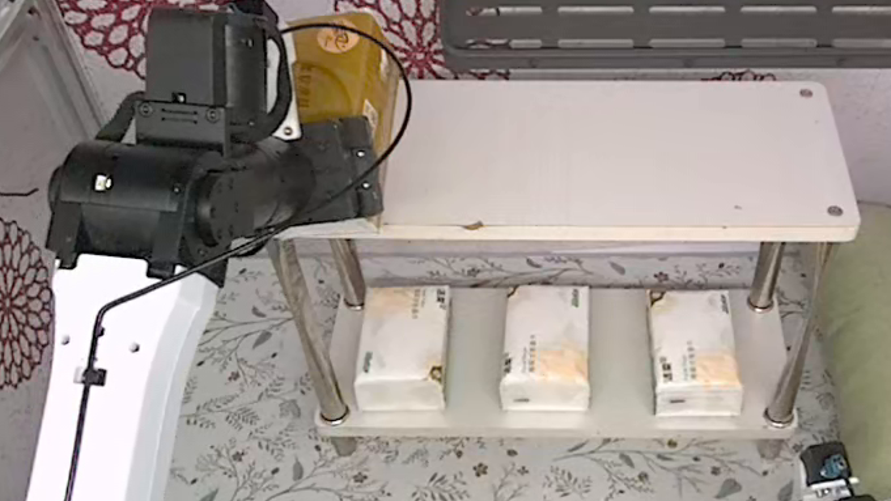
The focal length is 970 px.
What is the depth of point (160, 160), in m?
0.479
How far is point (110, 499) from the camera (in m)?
0.448
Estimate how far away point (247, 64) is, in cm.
53.8
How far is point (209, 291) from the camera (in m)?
0.493
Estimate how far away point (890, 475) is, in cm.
93.9
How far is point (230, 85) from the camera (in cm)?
53.3
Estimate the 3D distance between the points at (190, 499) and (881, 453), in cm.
71.0
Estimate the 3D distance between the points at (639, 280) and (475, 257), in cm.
21.2
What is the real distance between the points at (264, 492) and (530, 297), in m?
0.347
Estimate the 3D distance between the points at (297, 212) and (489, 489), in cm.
45.6
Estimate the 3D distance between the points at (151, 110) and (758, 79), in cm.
75.4
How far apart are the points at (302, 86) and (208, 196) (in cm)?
26.0
